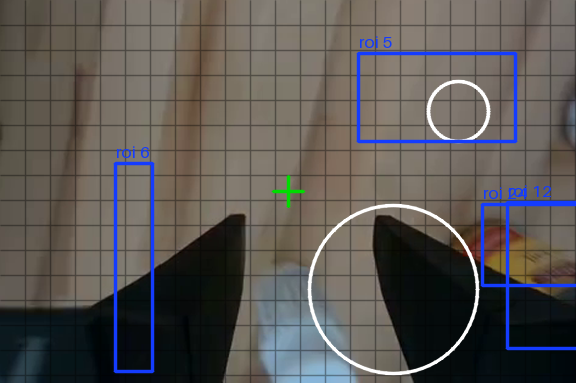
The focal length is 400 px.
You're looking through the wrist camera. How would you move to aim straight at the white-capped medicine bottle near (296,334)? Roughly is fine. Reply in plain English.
The offset is 2mm left and 105mm down.
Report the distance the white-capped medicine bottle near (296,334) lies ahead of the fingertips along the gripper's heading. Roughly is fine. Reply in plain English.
Approximately 75mm.
